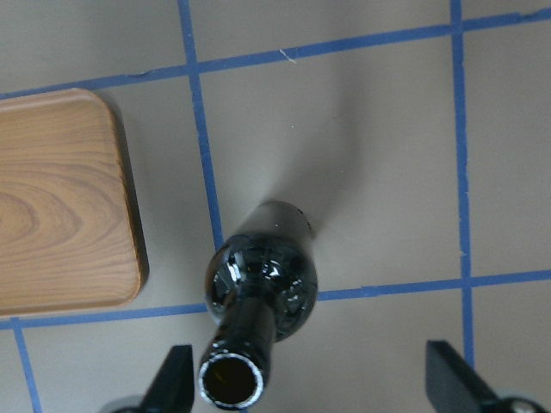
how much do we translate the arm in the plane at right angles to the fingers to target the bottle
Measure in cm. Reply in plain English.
Needs 2.1 cm to the left and 0.4 cm up to point at the bottle.
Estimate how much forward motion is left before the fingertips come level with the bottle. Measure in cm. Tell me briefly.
It's 6.7 cm.
